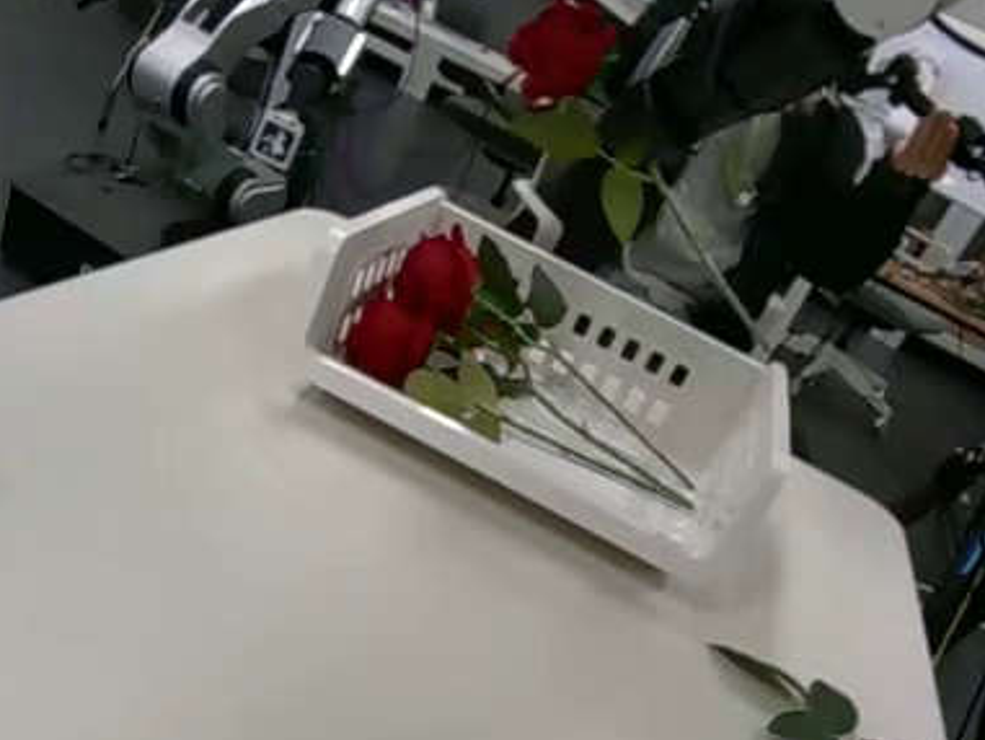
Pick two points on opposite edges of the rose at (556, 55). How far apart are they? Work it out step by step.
Real span ~ 7.8 cm
Edges: (523, 89), (603, 8)
Span in the image = sqrt((603 - 523)**2 + (89 - 8)**2) = 114 px
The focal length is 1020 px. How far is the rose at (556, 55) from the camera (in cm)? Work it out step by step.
Depth = focal length * real span / span in the image = 1020 * 7.8 / 114 = 69.8 cm
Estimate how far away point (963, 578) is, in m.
1.201
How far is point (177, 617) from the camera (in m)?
0.513
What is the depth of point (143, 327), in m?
0.748
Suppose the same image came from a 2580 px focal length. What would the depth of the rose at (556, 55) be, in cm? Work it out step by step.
Depth = focal length * real span / span in the image = 2580 * 7.8 / 114 = 176.5 cm
